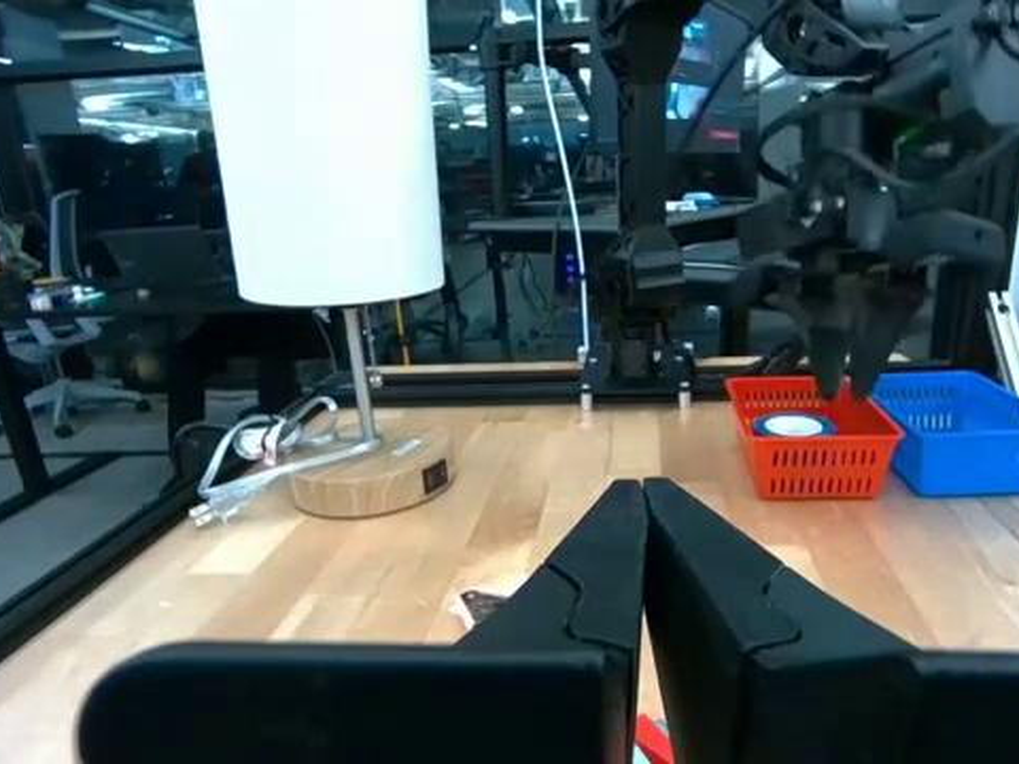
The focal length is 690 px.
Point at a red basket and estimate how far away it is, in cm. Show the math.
Pixel: (828, 465)
Endpoints: (741, 437), (901, 437)
Span in pixels = 901 - 741 = 160 px
Physical span ≈ 11.7 cm
Distance = focal length · physical span / span in pixels = 690 · 11.7 / 160 = 50.5 cm
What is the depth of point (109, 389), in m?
3.555
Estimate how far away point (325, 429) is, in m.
0.619
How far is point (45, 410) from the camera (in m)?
3.506
